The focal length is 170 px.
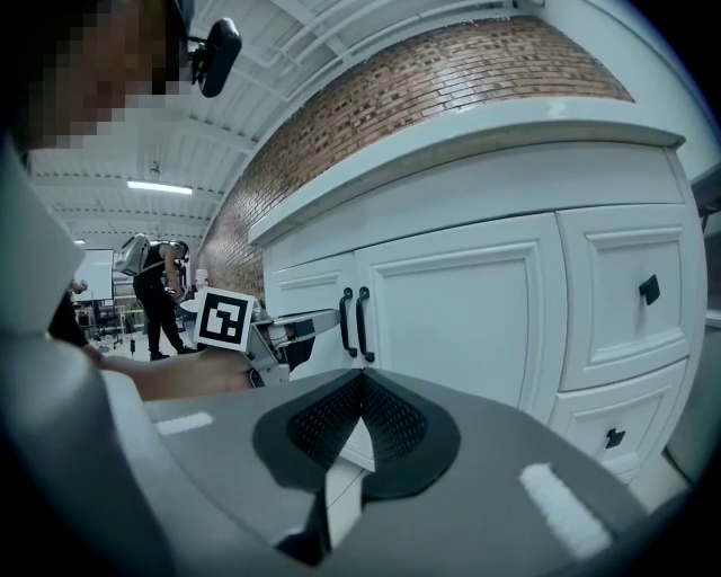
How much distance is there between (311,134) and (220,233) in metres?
2.597

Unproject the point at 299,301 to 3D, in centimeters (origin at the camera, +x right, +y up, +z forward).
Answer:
(-14.3, -3.3, 37.3)

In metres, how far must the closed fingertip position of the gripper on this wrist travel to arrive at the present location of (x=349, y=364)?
0.210

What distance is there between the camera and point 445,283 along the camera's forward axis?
0.661 feet

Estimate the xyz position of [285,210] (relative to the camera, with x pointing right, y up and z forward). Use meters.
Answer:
(-0.159, 0.159, 0.320)

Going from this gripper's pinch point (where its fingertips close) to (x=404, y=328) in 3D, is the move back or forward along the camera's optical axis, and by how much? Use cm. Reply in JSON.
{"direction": "forward", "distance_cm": 12.8}

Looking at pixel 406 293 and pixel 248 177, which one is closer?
pixel 406 293

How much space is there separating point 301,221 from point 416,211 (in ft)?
0.797

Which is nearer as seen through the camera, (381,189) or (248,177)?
(381,189)

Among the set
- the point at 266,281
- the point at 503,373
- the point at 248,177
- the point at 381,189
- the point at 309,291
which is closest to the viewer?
the point at 503,373

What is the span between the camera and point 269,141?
4.698 ft

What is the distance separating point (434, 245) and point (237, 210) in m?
2.659

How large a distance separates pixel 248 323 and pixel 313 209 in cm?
23.1

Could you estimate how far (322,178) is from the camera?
26.0 cm

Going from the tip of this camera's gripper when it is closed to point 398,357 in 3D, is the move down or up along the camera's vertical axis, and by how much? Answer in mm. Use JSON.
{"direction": "down", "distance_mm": 54}

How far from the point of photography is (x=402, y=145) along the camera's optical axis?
181mm

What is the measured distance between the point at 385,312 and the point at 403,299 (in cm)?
3.5

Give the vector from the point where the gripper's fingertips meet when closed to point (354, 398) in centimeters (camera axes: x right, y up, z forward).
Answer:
(0.2, -1.7, -1.1)

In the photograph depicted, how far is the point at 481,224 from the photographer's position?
0.172 metres

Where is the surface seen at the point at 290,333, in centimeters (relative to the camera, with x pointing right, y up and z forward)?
(-10.1, -6.5, 22.4)

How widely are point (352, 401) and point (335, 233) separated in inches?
10.70

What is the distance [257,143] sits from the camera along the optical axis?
1.650 metres

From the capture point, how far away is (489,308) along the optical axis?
0.567ft

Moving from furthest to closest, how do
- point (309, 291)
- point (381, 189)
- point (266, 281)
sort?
point (266, 281) > point (309, 291) > point (381, 189)

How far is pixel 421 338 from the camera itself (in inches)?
8.71

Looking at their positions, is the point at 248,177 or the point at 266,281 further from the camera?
the point at 248,177

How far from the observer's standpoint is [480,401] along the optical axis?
0.064m
